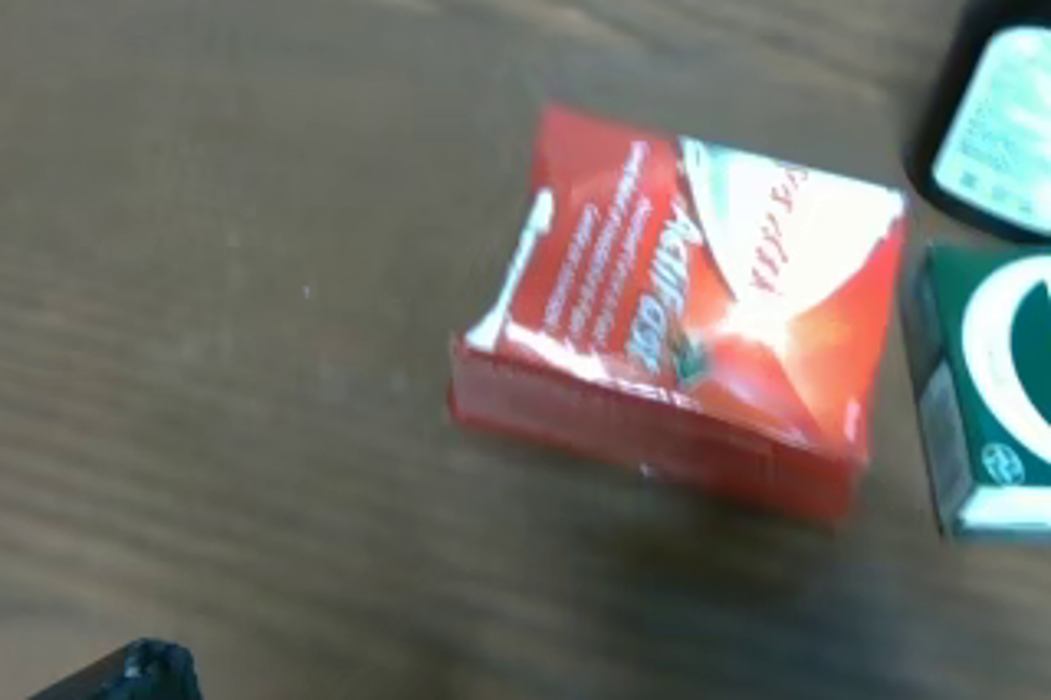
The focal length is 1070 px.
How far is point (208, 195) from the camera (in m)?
0.256
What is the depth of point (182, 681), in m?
0.097
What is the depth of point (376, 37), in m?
0.293
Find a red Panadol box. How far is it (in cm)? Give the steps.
Position in the image: (681, 340)
Endpoints: (511, 260), (875, 361)
Size in pixels = sqrt((875 - 511)**2 + (361 - 260)**2) = 378 px
Physical size ~ 7.7 cm
Distance from the camera = focal length * physical size / size in pixels = 1070 * 7.7 / 378 = 21.8 cm
